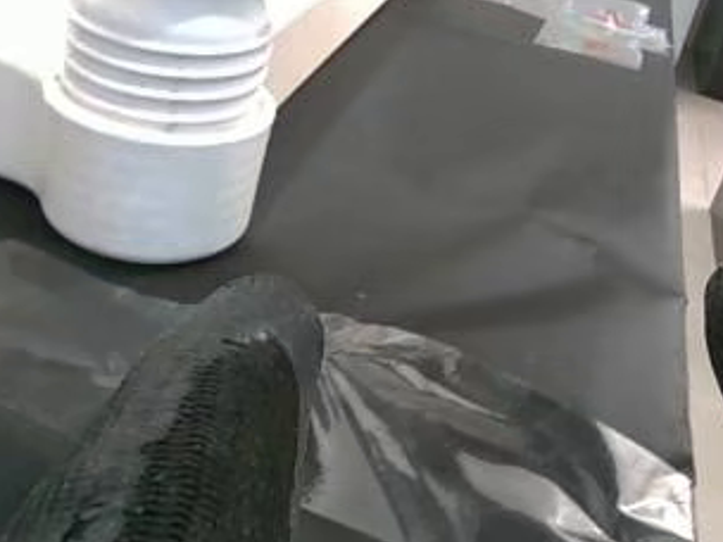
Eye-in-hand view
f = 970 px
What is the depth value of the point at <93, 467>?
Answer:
7.0cm.
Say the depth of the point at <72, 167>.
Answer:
26.5cm.
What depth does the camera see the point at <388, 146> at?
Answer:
38.2cm.
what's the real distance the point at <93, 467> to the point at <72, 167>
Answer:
20.7cm.
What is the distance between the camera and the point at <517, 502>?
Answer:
22.3cm.
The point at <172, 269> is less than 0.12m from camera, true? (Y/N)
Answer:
N.
